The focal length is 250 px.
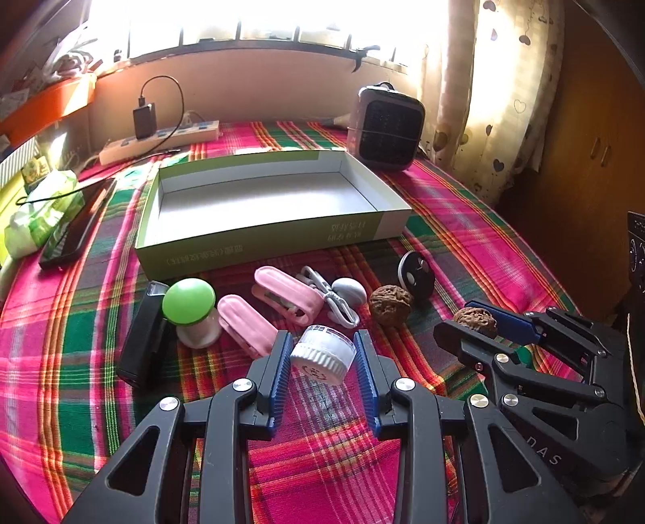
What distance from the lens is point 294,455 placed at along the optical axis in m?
0.106

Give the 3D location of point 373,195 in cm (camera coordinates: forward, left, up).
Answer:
(27.4, -6.0, 9.0)

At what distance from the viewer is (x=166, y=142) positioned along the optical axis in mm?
342

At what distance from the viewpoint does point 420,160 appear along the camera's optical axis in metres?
0.476

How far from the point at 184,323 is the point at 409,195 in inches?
12.60

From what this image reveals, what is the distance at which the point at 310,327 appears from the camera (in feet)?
0.366

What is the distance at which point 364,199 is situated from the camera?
11.32 inches

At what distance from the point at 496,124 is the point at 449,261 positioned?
2.583 feet

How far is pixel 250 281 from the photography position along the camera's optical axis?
18.0cm

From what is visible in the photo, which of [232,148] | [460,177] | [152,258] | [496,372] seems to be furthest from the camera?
[460,177]

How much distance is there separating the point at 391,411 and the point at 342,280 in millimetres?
105

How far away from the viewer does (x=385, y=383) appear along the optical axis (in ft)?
0.258

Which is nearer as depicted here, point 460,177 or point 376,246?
point 376,246

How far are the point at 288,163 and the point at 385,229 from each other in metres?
0.152

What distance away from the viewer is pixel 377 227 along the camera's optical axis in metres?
0.223

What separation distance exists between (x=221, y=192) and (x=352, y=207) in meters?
0.150

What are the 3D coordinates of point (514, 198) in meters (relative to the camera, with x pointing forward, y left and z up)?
(0.762, -0.793, 0.308)

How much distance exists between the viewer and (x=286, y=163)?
0.288 metres

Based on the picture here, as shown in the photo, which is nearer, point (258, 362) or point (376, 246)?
point (258, 362)

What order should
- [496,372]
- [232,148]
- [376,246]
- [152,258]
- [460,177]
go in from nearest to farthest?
[496,372] → [152,258] → [376,246] → [232,148] → [460,177]

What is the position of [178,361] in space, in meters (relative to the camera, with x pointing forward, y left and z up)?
(0.129, 0.090, -0.055)

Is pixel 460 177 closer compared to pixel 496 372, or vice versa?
pixel 496 372

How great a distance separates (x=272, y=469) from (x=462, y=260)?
0.262 meters
